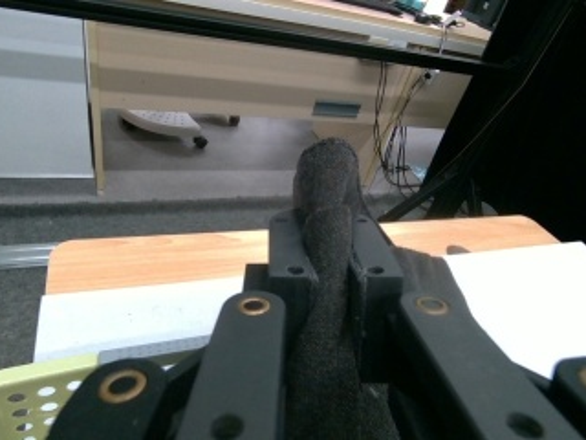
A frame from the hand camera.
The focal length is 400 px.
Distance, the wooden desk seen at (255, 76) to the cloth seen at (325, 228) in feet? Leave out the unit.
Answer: 4.6
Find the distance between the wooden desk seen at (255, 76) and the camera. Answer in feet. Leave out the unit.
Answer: 4.6
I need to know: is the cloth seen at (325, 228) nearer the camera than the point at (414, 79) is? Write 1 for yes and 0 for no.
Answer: 1
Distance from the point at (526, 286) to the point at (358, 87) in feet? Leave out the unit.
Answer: 3.9
